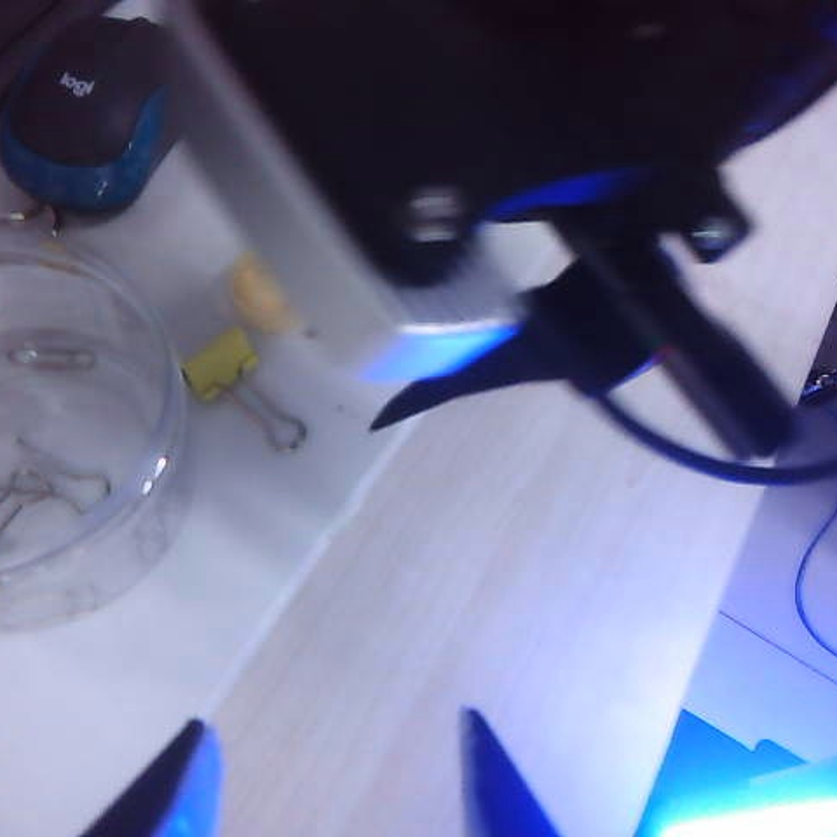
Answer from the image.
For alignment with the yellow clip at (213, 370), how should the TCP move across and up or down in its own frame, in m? left by 0.064 metres; down by 0.041 metres
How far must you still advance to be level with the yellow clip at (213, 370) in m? about 0.188 metres
